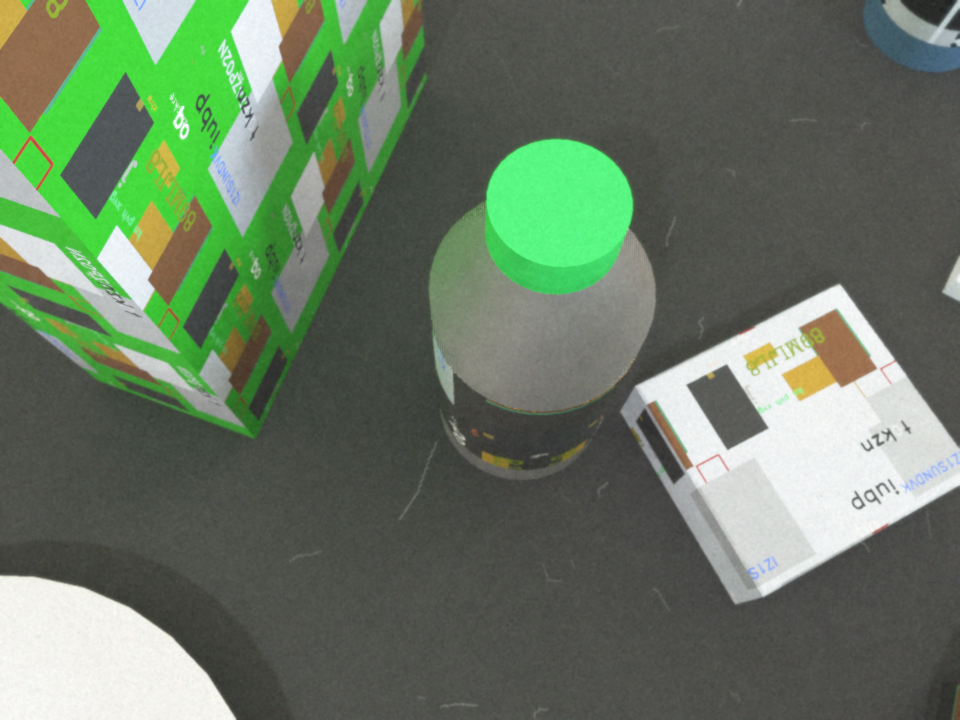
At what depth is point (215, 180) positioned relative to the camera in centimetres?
20.3

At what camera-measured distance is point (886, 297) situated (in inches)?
12.46

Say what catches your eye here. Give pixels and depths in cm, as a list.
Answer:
- box (791, 443): 26.6 cm

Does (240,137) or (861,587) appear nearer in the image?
(240,137)

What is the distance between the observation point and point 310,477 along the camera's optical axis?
0.289 meters

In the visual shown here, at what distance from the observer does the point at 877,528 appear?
0.257 meters

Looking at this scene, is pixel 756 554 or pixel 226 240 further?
pixel 756 554

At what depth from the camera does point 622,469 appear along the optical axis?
0.958 feet

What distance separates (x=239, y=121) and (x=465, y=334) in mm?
75

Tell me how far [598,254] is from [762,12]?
9.86 inches

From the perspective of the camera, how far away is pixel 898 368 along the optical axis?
0.903ft

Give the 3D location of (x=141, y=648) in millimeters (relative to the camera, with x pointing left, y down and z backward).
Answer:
(100, 85, -250)

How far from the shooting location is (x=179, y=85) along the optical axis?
0.174m

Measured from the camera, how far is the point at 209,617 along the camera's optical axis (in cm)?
27.3

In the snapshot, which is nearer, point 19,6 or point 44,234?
point 19,6

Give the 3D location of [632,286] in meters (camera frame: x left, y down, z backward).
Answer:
(-0.036, -0.017, -0.198)

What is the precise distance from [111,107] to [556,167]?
0.086 m

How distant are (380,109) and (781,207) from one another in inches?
6.21
